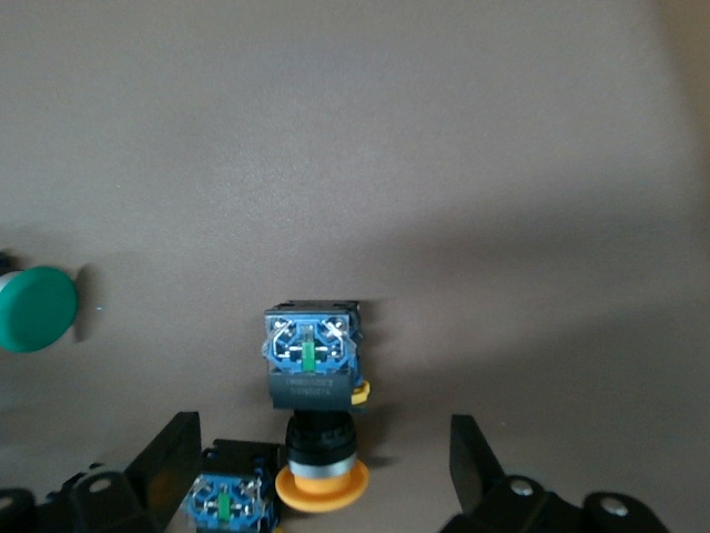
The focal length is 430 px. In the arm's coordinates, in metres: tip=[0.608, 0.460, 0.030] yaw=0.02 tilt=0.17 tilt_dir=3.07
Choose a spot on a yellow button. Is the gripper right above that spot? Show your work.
Yellow button: pixel (316, 416)
Where the gripper would land: (329, 423)
Offset right in the picture ≈ -0.005 m
Offset up in the picture ≈ 0.002 m
Picture right, in the arm's axes = (cos(yaw), sin(yaw)) = (cos(0.02), sin(0.02)) = (1.000, 0.020)
Picture up, in the arm's axes = (-sin(yaw), cos(yaw)) = (-0.020, 1.000)
Move = offset right × picture right + offset up × picture up = -0.005 × (1.000, 0.020) + 0.002 × (-0.020, 1.000) = (-0.005, 0.002) m
Target = tip + move = (0.608, 0.460) + (-0.005, 0.002) = (0.603, 0.462) m
Distance to move = √((-0.005)² + 0.002²) = 0.005 m
Lined up (within 0.02 m)? 0.005 < 0.02, so yes
